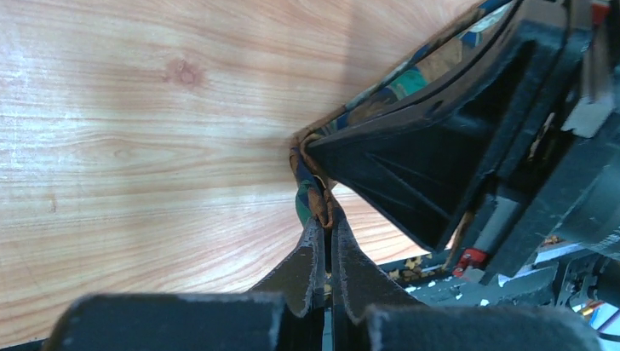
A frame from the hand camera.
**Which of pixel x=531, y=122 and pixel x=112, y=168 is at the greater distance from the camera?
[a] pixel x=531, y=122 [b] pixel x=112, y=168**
[b]

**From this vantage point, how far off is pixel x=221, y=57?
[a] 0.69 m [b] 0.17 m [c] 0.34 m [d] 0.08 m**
[b]

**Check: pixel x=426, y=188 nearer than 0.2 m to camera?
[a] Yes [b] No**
[a]

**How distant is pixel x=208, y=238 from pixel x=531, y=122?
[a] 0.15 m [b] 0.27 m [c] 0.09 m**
[a]

